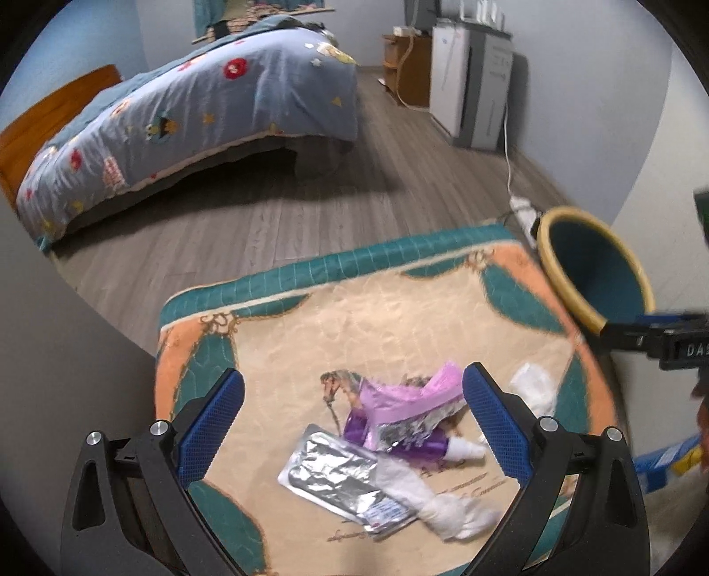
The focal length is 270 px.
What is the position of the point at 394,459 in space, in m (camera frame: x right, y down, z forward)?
(0.032, 0.134, 0.188)

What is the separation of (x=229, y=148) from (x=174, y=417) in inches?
31.81

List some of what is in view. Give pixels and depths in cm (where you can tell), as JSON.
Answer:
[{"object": "pink wrapper", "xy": [399, 394], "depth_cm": 20.6}, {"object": "trash bin", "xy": [594, 275]}, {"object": "silver foil pouch", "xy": [333, 478], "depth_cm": 19.5}, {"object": "crumpled white tissue", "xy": [451, 509], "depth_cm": 15.4}, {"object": "quilted mat", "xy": [309, 319], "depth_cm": 29.5}]

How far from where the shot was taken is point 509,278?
30.4 cm

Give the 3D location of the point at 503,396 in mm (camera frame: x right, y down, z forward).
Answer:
(51, 36, 79)

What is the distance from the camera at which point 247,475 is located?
200mm

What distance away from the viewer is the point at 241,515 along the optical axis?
174mm

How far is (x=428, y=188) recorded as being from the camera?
82.7cm

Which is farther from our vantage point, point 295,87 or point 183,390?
point 295,87

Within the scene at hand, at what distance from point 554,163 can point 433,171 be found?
0.49 meters

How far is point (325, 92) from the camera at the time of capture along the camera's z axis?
60.4cm

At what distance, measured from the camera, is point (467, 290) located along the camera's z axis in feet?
0.99

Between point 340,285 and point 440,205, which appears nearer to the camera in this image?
point 340,285

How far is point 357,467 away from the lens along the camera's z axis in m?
0.20

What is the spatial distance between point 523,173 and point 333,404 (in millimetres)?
1168

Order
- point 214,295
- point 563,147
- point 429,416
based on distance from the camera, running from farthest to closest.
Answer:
1. point 563,147
2. point 214,295
3. point 429,416

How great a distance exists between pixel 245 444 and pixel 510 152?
1.35 meters

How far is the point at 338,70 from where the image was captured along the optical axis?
56.5 cm
